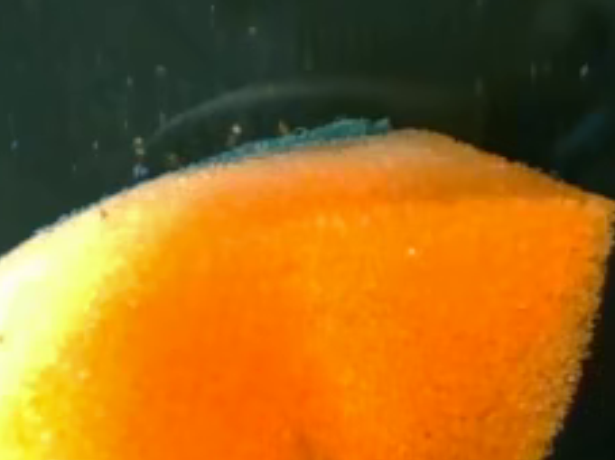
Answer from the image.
<question>nearer the camera? the spot at pixel (55, 358) or the spot at pixel (399, 104)</question>
<answer>The spot at pixel (55, 358).</answer>
<question>What is the distance between the spot at pixel (55, 358) and the spot at pixel (399, 104), measured point to point?</question>
<answer>About 0.054 metres.</answer>
<question>Find the distance between the spot at pixel (93, 450) and the camera.</question>
<answer>About 0.062 metres.</answer>
<question>Depth of the spot at pixel (79, 455) from the viewer?</question>
<answer>About 0.061 metres.</answer>
<question>Tell me how far it is between the spot at pixel (283, 266) and the spot at pixel (79, 455).</question>
<answer>About 0.020 metres.</answer>
<question>What depth does the camera see the spot at pixel (283, 266) at?</question>
<answer>About 0.065 metres.</answer>
<question>The spot at pixel (364, 269) is how far from the camera?</question>
<answer>About 0.067 metres.</answer>
